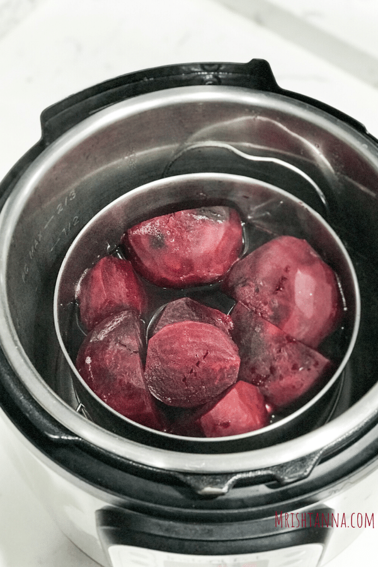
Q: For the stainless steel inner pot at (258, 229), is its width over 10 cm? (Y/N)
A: Y
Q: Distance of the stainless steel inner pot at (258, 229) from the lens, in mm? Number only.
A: 586
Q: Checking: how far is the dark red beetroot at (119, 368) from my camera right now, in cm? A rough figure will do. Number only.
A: 49
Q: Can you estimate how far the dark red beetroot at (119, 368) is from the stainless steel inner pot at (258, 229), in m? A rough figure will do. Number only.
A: 0.16
